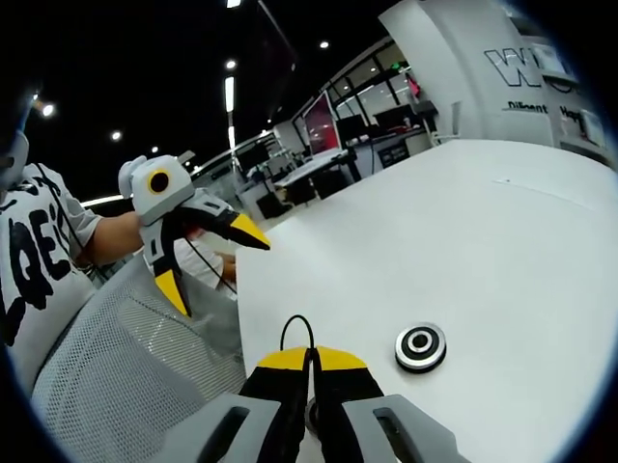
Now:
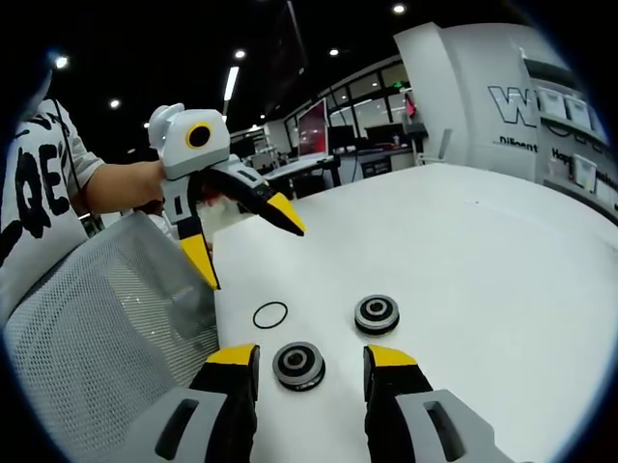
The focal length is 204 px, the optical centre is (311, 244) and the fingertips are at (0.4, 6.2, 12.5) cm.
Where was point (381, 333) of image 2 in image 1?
[427, 371]
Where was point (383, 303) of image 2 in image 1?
[428, 334]
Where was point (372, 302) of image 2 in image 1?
[414, 334]
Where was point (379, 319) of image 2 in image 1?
[423, 357]
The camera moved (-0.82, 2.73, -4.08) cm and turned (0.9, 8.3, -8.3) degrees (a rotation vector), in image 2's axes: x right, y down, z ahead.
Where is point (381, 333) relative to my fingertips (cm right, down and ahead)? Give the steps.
Same point in image 1: (427, 371)
Lens distortion: too large to triangulate
Depth by eye: about 16.2 cm
Right of the camera: about 6.2 cm
Down from the camera: about 7.9 cm
From the fingertips = (right, down, depth) - fingertips = (6.2, 7.9, 16.2) - (0.4, 6.2, 12.5) = (5.8, 1.7, 3.7) cm
If I closed now, would that point be between the fingertips? no
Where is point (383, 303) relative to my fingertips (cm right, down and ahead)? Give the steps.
Same point in image 1: (428, 334)
Lens distortion: too large to triangulate
Depth by eye: about 17.7 cm
Right of the camera: about 6.7 cm
Down from the camera: about 5.5 cm
From the fingertips = (right, down, depth) - fingertips = (6.7, 5.5, 17.7) - (0.4, 6.2, 12.5) = (6.3, -0.7, 5.2) cm
If I closed now, would that point be between the fingertips? no
